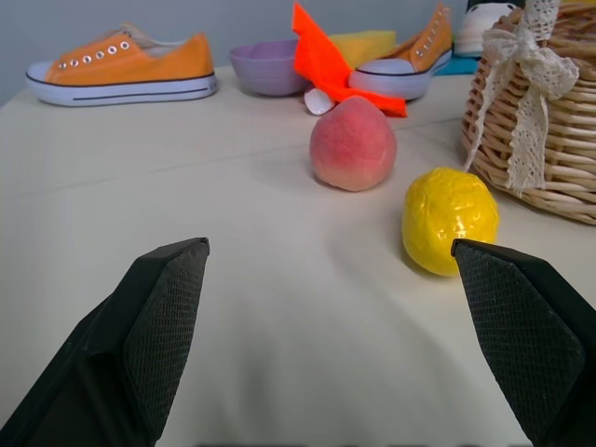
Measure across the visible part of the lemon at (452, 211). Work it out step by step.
True size ≈ 5.7 cm
Endpoints: (406, 252), (485, 184)
Apparent size = √((485 - 406)² + (252 - 184)²) = 104 px
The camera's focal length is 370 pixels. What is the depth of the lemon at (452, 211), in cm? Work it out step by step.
Depth = focal length · true size / apparent size = 370 · 5.7 / 104 = 20.3 cm
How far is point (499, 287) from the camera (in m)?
0.08
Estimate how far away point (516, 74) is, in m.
0.23
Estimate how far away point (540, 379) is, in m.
0.07
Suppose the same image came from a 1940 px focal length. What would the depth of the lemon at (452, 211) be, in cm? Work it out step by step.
Depth = focal length · true size / apparent size = 1940 · 5.7 / 104 = 106.3 cm
